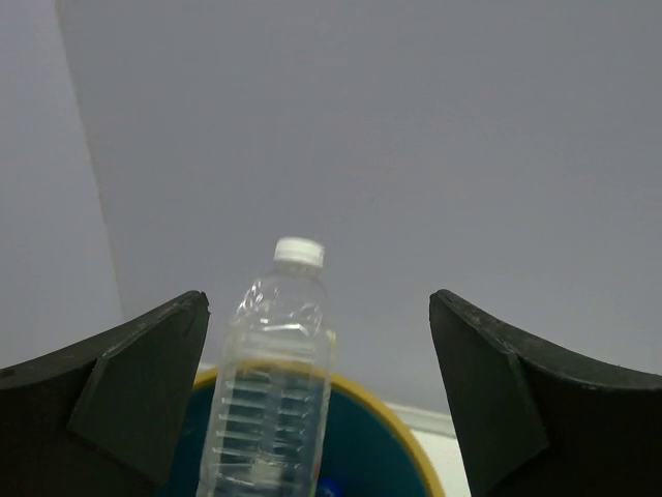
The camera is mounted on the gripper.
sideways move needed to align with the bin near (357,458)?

right 0.026 meters

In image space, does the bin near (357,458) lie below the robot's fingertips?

yes

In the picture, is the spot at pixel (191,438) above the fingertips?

no

